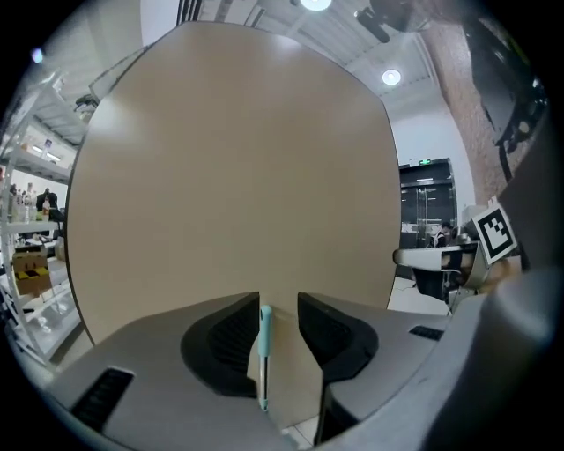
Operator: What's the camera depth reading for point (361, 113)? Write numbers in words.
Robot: thirty-four centimetres
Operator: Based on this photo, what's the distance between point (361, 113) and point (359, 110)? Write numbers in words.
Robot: one centimetre
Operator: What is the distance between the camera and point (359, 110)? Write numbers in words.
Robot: thirty-four centimetres
